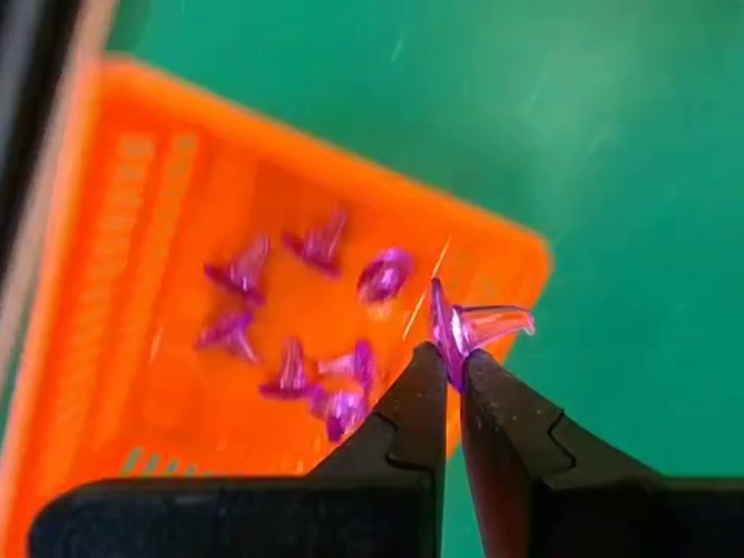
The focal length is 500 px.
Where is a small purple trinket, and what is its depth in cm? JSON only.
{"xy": [315, 247], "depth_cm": 17.4}
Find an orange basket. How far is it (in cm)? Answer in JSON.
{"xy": [194, 177], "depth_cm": 16.1}
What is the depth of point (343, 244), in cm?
17.4
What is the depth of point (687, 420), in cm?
21.3
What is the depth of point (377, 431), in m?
0.069
